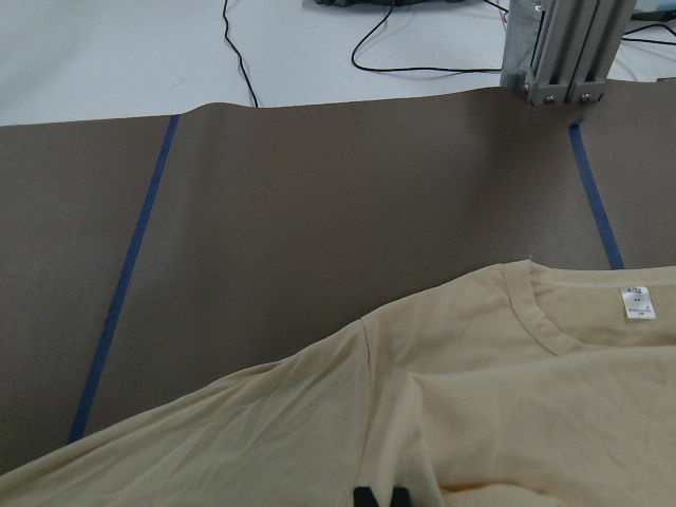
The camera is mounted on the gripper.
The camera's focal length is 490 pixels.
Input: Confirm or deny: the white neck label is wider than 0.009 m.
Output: yep
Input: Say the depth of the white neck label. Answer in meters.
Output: around 0.354 m
